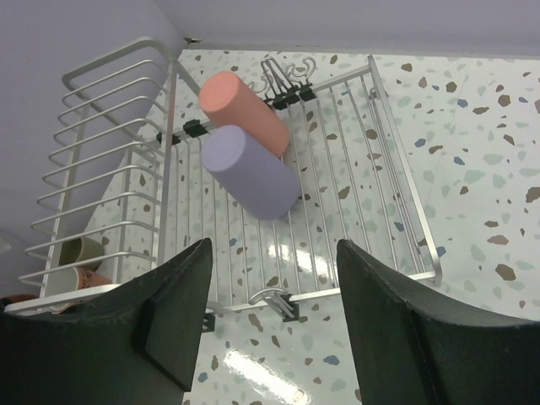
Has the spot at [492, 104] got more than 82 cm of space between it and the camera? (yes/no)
No

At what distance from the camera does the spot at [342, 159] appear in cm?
50.5 cm

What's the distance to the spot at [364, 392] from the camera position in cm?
10.4 cm

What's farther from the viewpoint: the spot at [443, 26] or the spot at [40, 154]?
The spot at [40, 154]

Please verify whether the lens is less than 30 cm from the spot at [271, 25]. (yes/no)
No

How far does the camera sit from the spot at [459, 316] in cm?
6.4 cm

